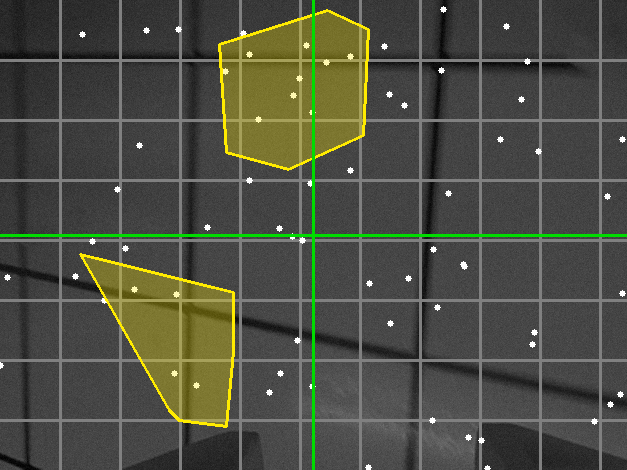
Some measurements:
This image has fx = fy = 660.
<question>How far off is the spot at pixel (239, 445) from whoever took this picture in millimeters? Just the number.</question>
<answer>84</answer>
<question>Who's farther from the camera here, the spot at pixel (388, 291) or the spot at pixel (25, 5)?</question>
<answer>spot at pixel (25, 5)</answer>
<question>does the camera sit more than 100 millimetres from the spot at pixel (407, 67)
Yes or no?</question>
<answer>Yes</answer>
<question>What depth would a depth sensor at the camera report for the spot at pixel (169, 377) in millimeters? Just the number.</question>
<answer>284</answer>
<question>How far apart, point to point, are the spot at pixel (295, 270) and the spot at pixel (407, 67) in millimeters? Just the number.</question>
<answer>84</answer>
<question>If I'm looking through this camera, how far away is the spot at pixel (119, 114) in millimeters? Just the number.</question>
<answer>278</answer>
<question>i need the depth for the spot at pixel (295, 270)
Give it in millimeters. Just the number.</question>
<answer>247</answer>
